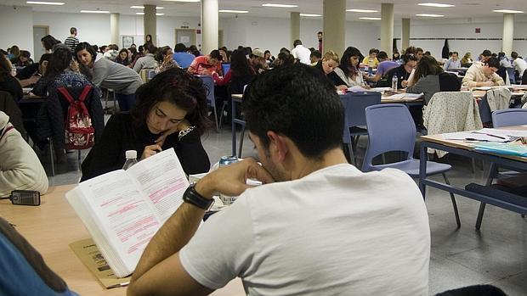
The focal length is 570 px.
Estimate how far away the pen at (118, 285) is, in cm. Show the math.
Opposite edges: (108, 287), (129, 284)
Physical size parallel to the image plane ≈ 5.3 cm
Size in pixels = √((129 − 108)² + (287 − 284)²) = 21 px
Distance = focal length × physical size / size in pixels = 570 × 5.3 / 21 = 143.9 cm
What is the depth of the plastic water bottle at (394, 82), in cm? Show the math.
Opposite edges: (394, 75), (394, 91)
Physical size parallel to the image plane ≈ 20.8 cm
Size in pixels = 91 − 75 = 16 px
Distance = focal length × physical size / size in pixels = 570 × 20.8 / 16 = 741.0 cm
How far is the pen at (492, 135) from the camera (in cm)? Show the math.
Opposite edges: (474, 131), (506, 138)
Physical size parallel to the image plane ≈ 20.9 cm
Size in pixels = √((506 − 474)² + (138 − 131)²) = 33 px
Distance = focal length × physical size / size in pixels = 570 × 20.9 / 33 = 361.0 cm
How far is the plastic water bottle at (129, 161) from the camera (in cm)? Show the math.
Opposite edges: (130, 150), (126, 170)
Physical size parallel to the image plane ≈ 6.7 cm
Size in pixels = √((130 − 126)² + (170 − 150)²) = 20 px
Distance = focal length × physical size / size in pixels = 570 × 6.7 / 20 = 190.9 cm
